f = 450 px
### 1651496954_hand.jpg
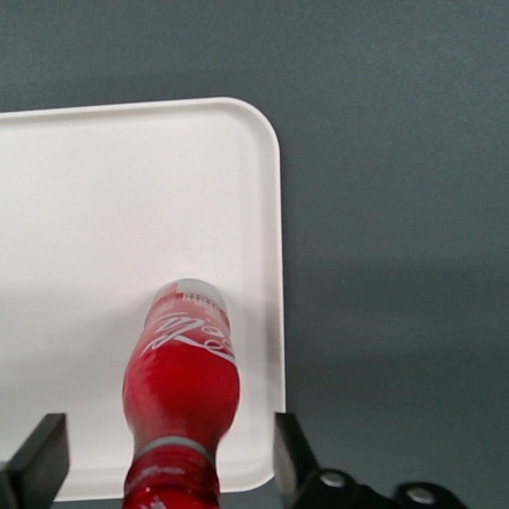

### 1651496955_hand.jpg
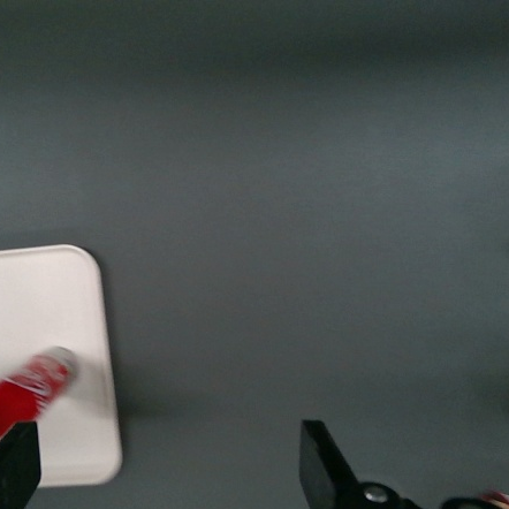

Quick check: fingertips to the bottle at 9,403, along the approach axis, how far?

approximately 8.1 in

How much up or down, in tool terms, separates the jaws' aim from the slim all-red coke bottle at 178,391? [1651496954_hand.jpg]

up 0.4 in

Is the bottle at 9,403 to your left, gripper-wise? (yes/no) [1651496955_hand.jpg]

yes

